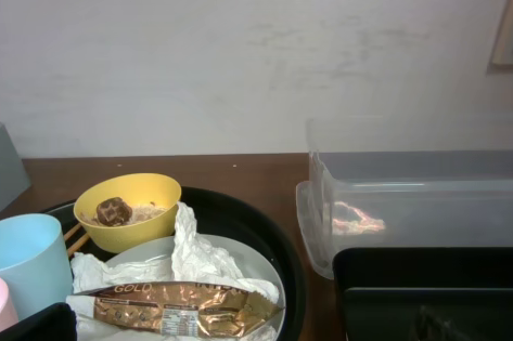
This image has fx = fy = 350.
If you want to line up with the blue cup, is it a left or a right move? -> left
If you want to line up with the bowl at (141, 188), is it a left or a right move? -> left
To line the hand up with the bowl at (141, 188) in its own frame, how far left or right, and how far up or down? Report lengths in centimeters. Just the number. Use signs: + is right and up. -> -13.1, -11.2
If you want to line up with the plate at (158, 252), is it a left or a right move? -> left
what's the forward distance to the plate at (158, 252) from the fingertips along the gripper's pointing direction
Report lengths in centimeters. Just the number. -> 23.9
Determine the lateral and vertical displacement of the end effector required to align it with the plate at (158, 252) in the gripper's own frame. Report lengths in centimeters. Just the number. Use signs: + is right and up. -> -8.8, -13.9
